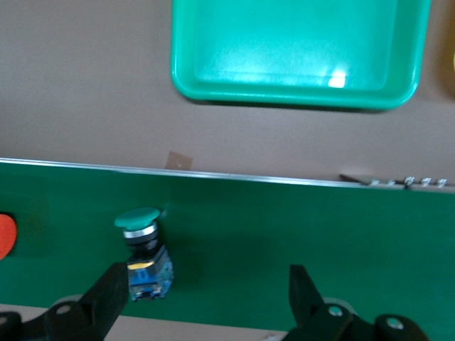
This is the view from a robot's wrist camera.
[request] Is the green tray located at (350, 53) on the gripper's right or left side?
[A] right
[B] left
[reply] A
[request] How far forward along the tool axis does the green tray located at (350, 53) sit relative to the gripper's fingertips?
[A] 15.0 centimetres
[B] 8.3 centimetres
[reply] A
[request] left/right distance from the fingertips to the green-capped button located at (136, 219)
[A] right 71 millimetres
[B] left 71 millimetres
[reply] B
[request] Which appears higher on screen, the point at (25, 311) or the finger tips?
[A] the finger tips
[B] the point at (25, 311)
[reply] A
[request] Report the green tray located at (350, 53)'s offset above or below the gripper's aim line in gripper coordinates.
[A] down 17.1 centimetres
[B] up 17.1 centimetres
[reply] B
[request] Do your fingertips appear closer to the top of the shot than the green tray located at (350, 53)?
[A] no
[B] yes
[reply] A
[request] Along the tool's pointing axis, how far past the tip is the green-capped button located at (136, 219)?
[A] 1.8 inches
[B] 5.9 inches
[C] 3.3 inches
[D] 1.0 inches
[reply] C
